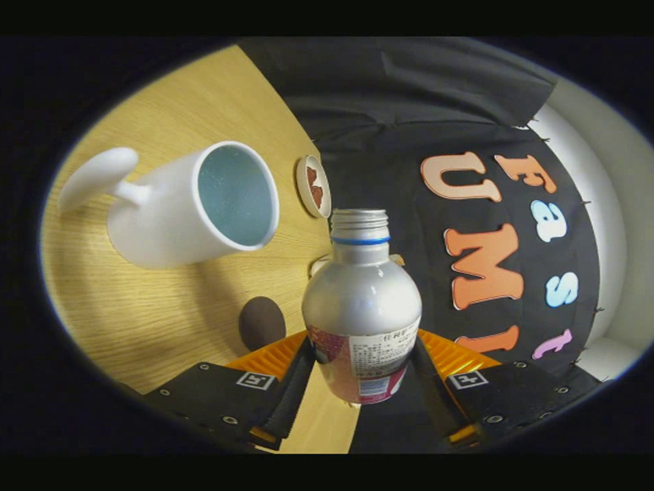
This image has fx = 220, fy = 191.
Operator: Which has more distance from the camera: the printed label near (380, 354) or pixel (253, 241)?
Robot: Pixel (253, 241).
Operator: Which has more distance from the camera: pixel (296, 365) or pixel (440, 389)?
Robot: Pixel (296, 365).
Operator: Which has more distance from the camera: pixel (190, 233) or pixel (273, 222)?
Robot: Pixel (273, 222).
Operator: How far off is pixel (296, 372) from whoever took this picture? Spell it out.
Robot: Nine centimetres.
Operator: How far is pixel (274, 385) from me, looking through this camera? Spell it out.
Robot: Seven centimetres.
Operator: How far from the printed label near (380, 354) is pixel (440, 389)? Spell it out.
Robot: Four centimetres.
